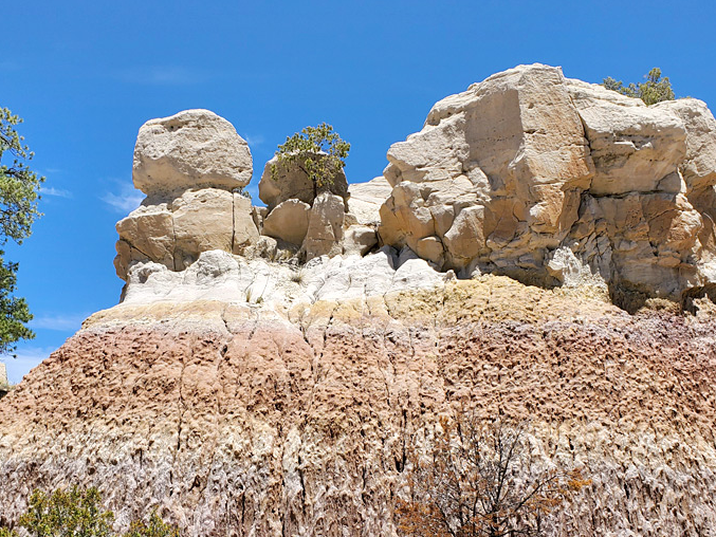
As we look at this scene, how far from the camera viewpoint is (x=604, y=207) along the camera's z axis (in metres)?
21.5

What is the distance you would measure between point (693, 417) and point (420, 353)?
22.1ft

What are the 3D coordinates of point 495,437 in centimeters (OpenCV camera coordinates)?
(285, 352, 1462)

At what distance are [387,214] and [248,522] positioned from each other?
442 inches

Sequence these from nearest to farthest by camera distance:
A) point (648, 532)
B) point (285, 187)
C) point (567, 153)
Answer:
point (648, 532), point (567, 153), point (285, 187)

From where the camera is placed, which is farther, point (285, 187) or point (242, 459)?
point (285, 187)

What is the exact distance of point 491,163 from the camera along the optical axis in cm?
2186

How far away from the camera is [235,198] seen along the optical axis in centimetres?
2429

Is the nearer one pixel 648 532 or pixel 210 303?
pixel 648 532

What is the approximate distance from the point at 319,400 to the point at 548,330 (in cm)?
621

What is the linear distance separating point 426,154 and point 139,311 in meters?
10.0

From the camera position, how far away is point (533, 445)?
630 inches

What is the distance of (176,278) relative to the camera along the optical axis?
883 inches

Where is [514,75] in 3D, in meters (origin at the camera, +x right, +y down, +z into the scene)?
(4.71, -5.79, 21.98)

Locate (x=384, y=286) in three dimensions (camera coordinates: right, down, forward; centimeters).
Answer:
(78, 57, 2131)

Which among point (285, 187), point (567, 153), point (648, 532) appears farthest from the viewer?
point (285, 187)

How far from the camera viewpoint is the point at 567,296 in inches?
784

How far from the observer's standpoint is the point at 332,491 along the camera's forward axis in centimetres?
1587

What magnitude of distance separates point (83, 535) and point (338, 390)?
9179mm

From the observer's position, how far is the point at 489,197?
21568 millimetres

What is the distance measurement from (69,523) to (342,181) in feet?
58.9

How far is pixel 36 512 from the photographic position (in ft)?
29.2

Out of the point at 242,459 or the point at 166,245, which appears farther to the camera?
the point at 166,245
